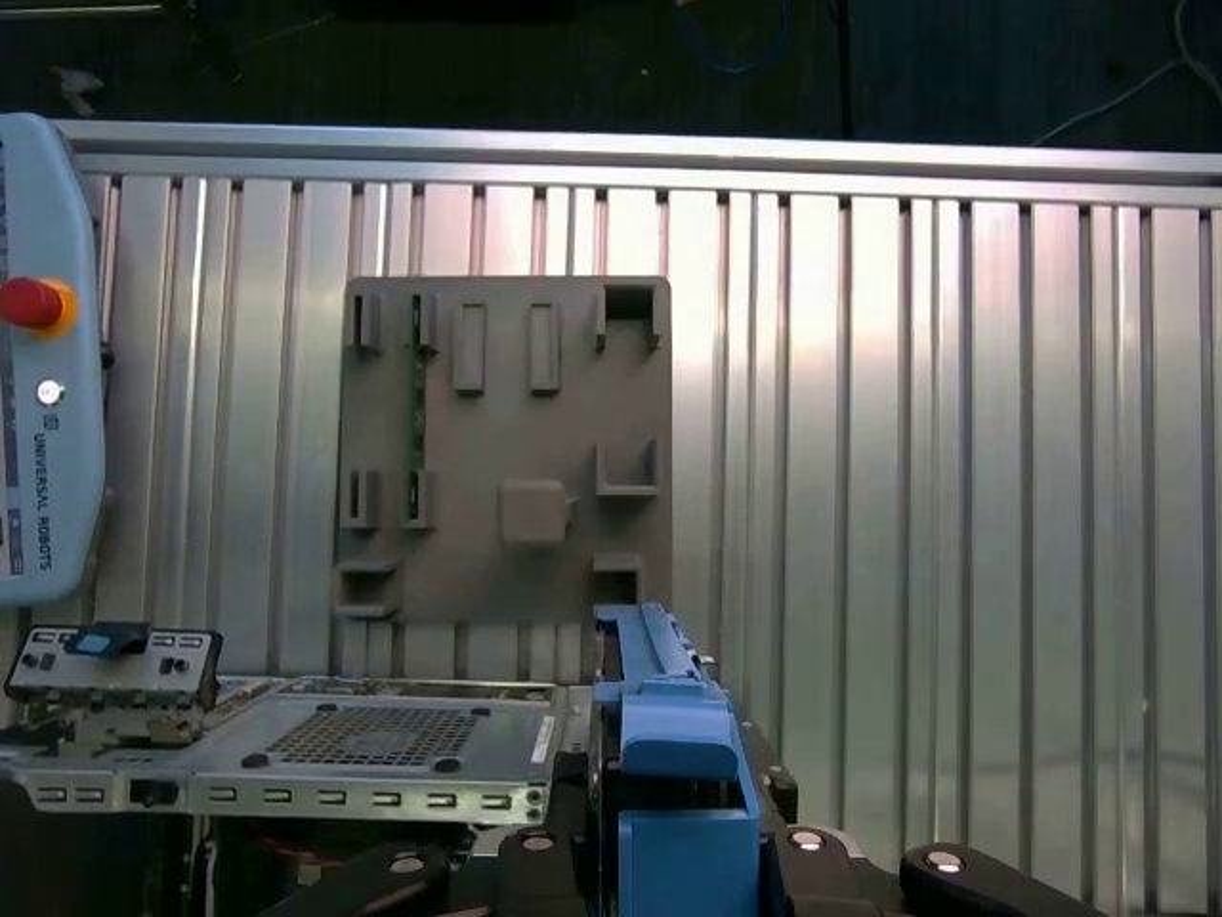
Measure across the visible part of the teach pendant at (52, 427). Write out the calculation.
Actual size ~ 28.3 cm
Edges: (52, 127), (52, 602)
Size in the image = 602 - 127 = 475 px
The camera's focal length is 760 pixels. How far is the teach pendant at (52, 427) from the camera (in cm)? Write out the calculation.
Depth = focal length * actual size / size in the image = 760 * 28.3 / 475 = 45.3 cm
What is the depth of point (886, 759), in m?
0.472
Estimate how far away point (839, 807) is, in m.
0.470
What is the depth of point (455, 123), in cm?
133.1
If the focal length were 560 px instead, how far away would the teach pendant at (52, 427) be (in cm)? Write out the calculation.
Depth = focal length * actual size / size in the image = 560 * 28.3 / 475 = 33.4 cm
